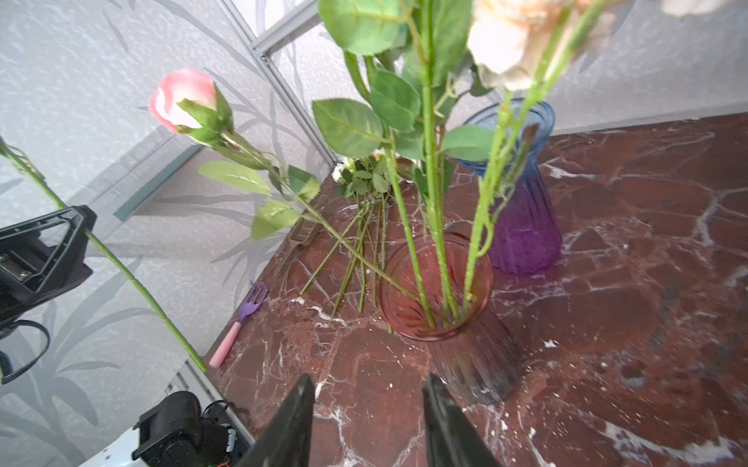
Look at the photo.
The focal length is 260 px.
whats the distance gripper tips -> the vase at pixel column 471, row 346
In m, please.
0.189 m
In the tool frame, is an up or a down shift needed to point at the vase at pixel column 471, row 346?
down
